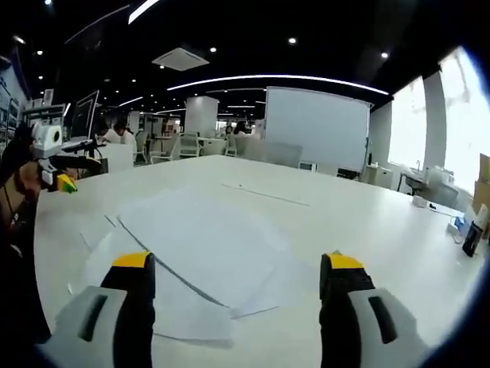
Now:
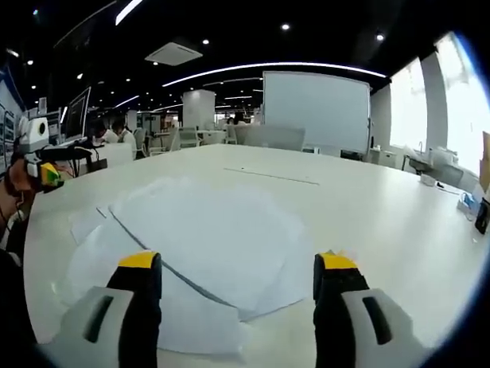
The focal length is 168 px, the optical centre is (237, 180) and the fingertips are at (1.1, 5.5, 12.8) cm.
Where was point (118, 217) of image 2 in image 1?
[127, 227]
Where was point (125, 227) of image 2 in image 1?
[135, 237]
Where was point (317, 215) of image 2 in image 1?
[304, 236]
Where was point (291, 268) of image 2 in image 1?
[277, 278]
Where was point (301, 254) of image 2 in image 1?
[285, 268]
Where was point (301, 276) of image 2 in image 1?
[282, 287]
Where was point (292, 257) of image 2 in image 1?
[277, 270]
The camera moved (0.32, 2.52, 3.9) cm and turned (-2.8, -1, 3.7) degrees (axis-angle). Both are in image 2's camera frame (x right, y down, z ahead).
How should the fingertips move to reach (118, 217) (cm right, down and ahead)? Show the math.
Same point in image 1: (127, 227)
Lens distortion: too large to triangulate
Estimated depth ≈ 22.2 cm
Right of the camera ≈ -19.7 cm
Down from the camera ≈ 6.1 cm
From the fingertips = (right, down, depth) - fingertips = (-19.7, 6.1, 22.2) - (1.1, 5.5, 12.8) = (-20.8, 0.6, 9.4) cm
Between the fingers? no
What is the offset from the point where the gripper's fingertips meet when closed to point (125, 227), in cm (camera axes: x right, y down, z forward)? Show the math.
Same point in image 1: (135, 237)
Lens distortion: too large to triangulate
Estimated depth ≈ 20.1 cm
Right of the camera ≈ -16.7 cm
Down from the camera ≈ 6.9 cm
From the fingertips = (right, down, depth) - fingertips = (-16.7, 6.9, 20.1) - (1.1, 5.5, 12.8) = (-17.8, 1.4, 7.3) cm
Between the fingers? no
